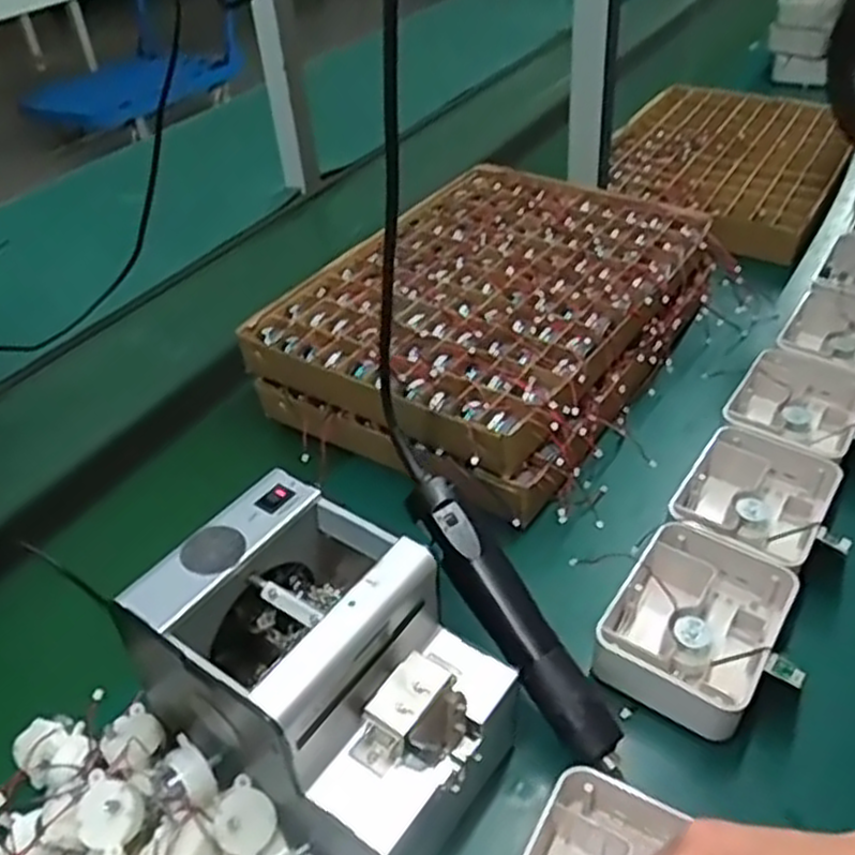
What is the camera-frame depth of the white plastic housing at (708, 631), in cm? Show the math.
Opposite edges: (733, 541), (649, 708)
True size across the view ≈ 12.7 cm
Size in pixels = √((733 − 649)² + (708 − 541)²) = 187 px
Focal length ≈ 810 px
Depth = focal length × true size ÷ size in pixels = 810 × 12.7 ÷ 187 = 55.0 cm
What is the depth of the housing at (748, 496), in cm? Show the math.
Opposite edges: (686, 475), (850, 545)
True size across the view ≈ 13.8 cm
Size in pixels = √((850 − 686)² + (545 − 475)²) = 178 px
Depth = focal length × true size ÷ size in pixels = 810 × 13.8 ÷ 178 = 62.8 cm
